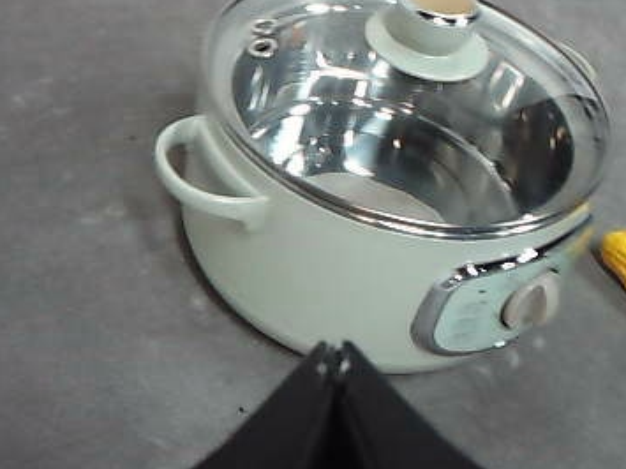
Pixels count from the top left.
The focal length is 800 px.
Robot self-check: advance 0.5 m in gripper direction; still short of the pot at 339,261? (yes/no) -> No
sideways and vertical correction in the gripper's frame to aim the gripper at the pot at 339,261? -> 0.003 m to the right; 0.093 m down
